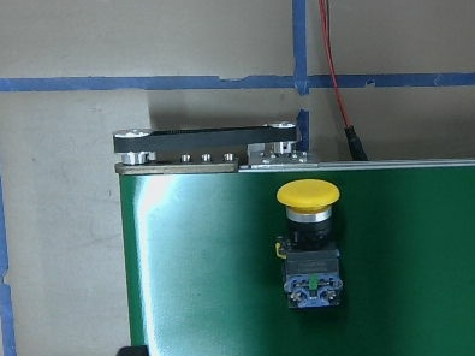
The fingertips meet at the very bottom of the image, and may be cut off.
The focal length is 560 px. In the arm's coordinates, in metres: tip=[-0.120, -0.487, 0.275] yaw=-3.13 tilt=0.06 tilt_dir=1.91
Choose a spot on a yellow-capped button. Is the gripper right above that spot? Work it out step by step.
Yellow-capped button: at (306, 195)
Going straight down, the gripper lands at: (285, 193)
Error right in the picture ≈ 0.012 m
Error up in the picture ≈ -0.001 m
Picture right, in the arm's axes = (cos(yaw), sin(yaw)) = (cos(-3.13), sin(-3.13)) = (-1.000, -0.012)
Picture up, in the arm's axes = (-sin(yaw), cos(yaw)) = (0.012, -1.000)
Move = error right · picture right + error up · picture up = 0.012 · (-1.000, -0.012) + (-0.001) · (0.012, -1.000) = (-0.012, 0.001) m
Target = tip + move = (-0.120, -0.487) + (-0.012, 0.001) = (-0.132, -0.486) m
Length of the move = √((-0.012)² + 0.001²) = 0.012 m
Lined up (within 0.02 m)? 0.012 < 0.02, so yes
